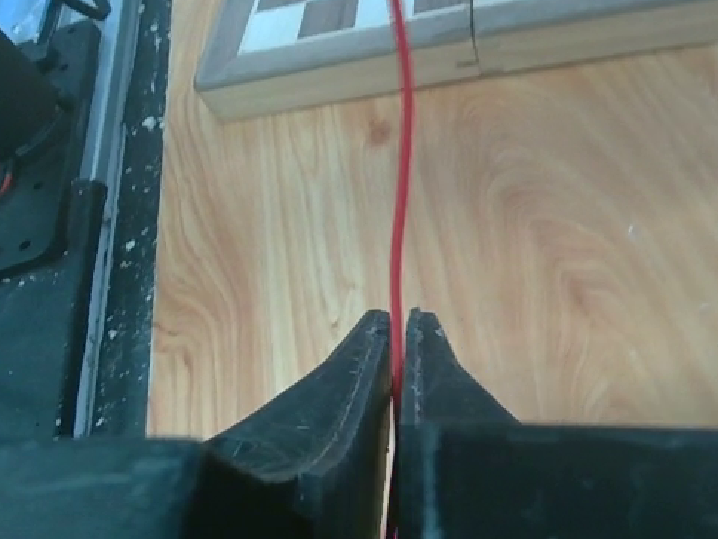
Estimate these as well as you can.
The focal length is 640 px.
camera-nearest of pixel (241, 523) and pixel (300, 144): Pixel (241, 523)
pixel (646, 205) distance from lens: 231 millimeters
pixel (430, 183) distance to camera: 272 millimeters
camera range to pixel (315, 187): 294 millimeters
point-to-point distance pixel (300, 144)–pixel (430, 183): 75 millimeters
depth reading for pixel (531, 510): 31 millimeters
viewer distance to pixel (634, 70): 268 millimeters
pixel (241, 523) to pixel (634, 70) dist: 277 millimeters
